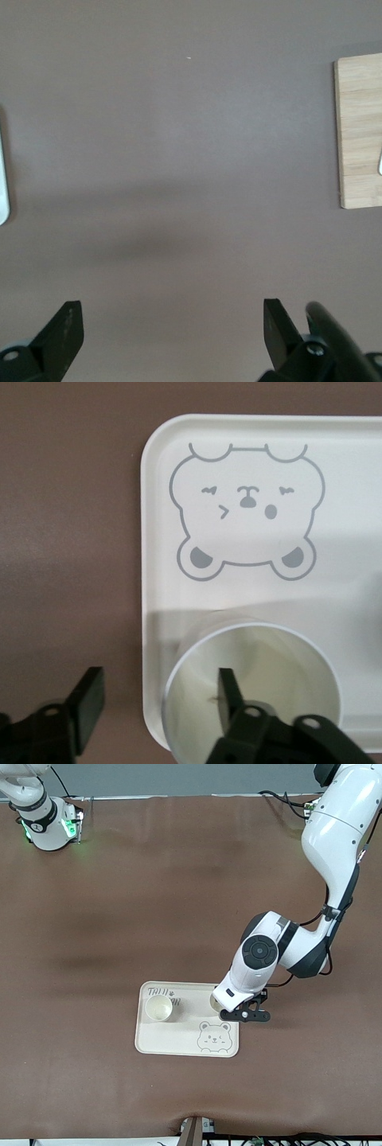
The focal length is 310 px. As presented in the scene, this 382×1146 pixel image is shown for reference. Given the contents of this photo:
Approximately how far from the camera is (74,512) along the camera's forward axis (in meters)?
0.204

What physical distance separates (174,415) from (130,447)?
0.037 metres

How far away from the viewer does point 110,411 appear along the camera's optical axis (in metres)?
0.202

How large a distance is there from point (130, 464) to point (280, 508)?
0.344 ft

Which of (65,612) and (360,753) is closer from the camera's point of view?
(360,753)

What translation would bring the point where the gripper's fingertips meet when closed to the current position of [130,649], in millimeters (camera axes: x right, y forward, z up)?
(-25, 48, 11)

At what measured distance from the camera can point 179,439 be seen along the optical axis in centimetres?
20.1

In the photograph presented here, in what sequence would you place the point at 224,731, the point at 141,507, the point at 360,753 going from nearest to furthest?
the point at 360,753 < the point at 224,731 < the point at 141,507

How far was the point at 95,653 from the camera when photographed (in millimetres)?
209

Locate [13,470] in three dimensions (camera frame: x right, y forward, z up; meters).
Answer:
(-0.118, 0.200, 0.069)

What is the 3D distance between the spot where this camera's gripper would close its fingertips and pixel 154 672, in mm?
45

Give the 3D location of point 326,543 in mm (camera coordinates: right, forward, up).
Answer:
(92, 213, 20)

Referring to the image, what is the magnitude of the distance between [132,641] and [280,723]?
121 millimetres

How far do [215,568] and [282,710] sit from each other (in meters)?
0.095

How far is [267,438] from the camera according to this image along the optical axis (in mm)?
206

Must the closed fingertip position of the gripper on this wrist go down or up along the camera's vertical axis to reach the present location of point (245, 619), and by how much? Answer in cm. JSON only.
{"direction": "up", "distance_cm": 3.5}

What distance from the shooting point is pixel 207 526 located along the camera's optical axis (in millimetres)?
207

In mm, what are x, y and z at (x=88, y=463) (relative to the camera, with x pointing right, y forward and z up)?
(-69, 203, 73)

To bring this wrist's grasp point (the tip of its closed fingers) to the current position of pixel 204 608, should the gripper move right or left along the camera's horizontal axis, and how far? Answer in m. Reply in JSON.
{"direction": "right", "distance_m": 0.025}

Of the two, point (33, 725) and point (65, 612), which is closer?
point (33, 725)

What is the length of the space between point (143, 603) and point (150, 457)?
9.4 cm

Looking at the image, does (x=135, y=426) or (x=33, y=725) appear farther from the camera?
(x=135, y=426)

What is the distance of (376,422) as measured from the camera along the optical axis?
20.4 cm

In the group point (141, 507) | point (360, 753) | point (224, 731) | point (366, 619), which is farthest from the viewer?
point (366, 619)

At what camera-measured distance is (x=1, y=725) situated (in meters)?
0.102

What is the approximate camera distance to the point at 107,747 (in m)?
0.214

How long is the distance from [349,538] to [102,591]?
172 mm
